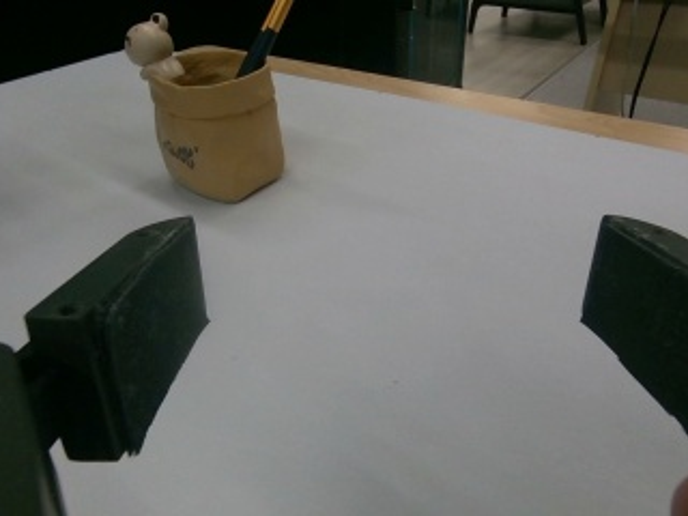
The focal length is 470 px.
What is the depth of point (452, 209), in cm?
29.0
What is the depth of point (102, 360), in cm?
6.6
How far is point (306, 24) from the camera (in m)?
1.478
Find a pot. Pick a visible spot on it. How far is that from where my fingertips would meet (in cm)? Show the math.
Where the fingertips would meet: pixel (405, 284), depth ≈ 11.2 cm
Pot: pixel (218, 119), depth ≈ 26.8 cm
Forward = object depth − fingertip depth = 26.8 − 11.2 = 15.6 cm
Right of the fingertips ≈ -9.5 cm
Down from the fingertips ≈ -8.6 cm
Straight-line distance = √(forward² + right² + down²) = √(15.6² + (-9.5)² + (-8.6)²) = 20.2 cm
